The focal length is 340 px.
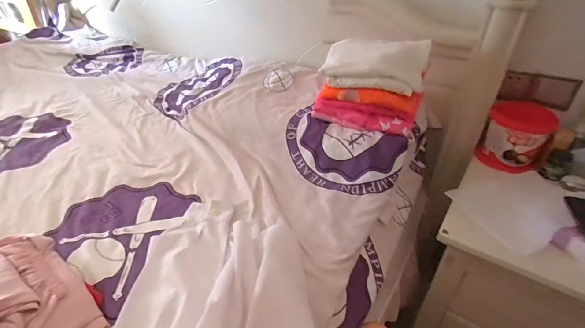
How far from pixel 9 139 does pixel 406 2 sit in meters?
1.11

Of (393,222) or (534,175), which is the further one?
(534,175)

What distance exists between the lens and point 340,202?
70.2cm

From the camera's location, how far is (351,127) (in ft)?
2.63

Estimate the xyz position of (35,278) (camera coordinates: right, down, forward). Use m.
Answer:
(-0.397, 0.178, 0.490)

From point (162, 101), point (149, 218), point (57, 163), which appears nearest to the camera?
point (149, 218)

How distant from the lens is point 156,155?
84.4cm

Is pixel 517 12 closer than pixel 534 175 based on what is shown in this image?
Yes

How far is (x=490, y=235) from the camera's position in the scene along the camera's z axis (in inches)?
26.99

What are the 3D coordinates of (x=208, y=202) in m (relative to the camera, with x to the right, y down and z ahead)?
(-0.181, 0.083, 0.709)

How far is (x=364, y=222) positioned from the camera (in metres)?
0.69

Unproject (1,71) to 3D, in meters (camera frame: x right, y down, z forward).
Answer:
(-1.082, -0.343, 1.172)

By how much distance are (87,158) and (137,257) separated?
14.92 inches

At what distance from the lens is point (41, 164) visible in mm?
802

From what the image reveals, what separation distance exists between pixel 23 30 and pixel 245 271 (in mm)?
1779

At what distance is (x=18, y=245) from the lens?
542mm

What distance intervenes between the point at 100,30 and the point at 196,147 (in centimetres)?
95.8

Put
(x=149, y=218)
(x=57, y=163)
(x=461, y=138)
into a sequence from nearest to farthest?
(x=149, y=218) < (x=57, y=163) < (x=461, y=138)

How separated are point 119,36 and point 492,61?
136.4 centimetres

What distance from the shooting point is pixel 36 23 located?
143.8 centimetres

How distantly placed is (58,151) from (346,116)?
74.5 cm

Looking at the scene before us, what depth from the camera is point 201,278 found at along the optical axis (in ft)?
1.75

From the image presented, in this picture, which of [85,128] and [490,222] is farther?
[85,128]
